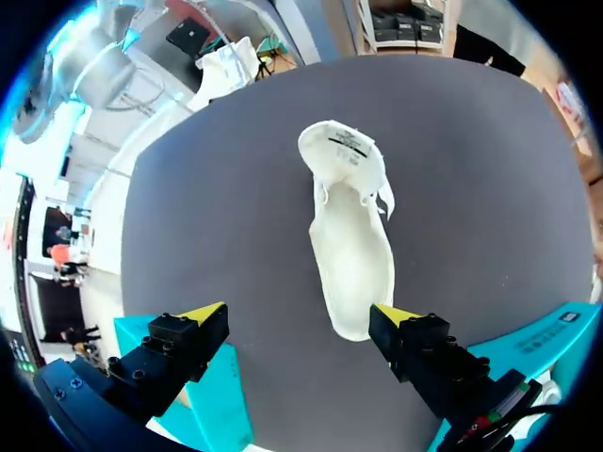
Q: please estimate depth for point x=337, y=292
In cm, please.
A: ~19.6 cm
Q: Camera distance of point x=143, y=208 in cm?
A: ~52.8 cm
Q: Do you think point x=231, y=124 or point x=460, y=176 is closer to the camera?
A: Point x=460, y=176
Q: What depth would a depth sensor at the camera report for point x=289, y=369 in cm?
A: ~28.3 cm
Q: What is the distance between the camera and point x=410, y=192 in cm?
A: ~26.4 cm
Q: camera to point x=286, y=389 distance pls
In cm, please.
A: ~27.7 cm
